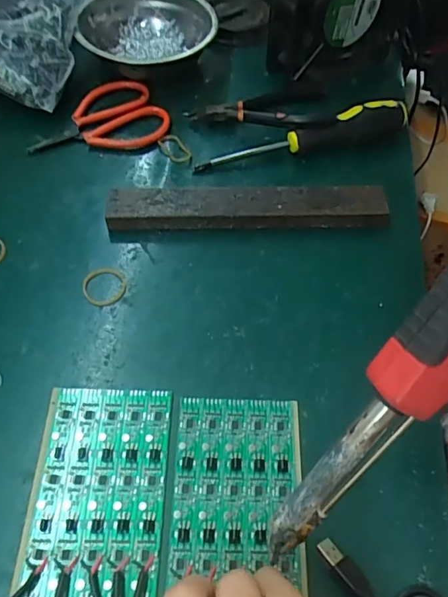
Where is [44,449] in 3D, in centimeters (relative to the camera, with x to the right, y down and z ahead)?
(-10.2, 8.6, 27.8)

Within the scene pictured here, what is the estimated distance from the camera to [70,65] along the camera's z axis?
17.57 inches

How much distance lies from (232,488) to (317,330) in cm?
11.9

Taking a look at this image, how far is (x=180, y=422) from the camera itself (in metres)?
0.29

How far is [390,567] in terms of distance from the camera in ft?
0.81

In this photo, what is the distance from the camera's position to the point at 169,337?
324 millimetres

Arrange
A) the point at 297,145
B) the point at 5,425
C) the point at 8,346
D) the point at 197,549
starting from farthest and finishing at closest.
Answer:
the point at 297,145 > the point at 8,346 > the point at 5,425 > the point at 197,549

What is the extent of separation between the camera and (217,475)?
0.27 meters

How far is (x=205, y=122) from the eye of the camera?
0.44 m

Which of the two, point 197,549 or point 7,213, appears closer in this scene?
point 197,549

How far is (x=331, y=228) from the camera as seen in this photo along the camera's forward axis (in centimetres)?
38.0

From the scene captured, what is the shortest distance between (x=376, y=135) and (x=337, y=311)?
0.17 meters

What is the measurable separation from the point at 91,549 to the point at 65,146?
313mm

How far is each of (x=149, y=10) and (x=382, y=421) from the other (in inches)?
18.65

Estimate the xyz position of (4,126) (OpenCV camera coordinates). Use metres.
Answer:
(-0.184, -0.143, 0.427)

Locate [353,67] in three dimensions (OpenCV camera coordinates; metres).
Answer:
(0.127, -0.226, 0.493)

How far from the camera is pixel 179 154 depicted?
0.42 metres

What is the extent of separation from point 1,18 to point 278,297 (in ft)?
1.13

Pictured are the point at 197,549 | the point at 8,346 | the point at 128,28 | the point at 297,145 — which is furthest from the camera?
the point at 128,28

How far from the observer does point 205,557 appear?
0.25m

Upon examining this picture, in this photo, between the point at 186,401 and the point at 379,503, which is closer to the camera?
the point at 379,503

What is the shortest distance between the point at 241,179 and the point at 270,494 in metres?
0.25

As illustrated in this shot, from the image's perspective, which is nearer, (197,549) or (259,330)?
(197,549)
